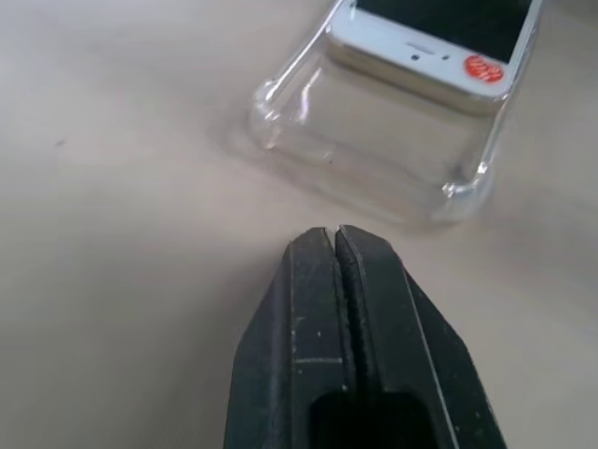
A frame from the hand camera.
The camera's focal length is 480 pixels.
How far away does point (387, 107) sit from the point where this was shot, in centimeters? 12.6 centimeters
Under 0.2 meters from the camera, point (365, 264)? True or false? true
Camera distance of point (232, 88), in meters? 0.125 meters
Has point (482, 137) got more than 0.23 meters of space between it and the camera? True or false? false
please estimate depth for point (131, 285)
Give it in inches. 3.7 inches
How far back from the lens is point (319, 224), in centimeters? 10.7 centimeters
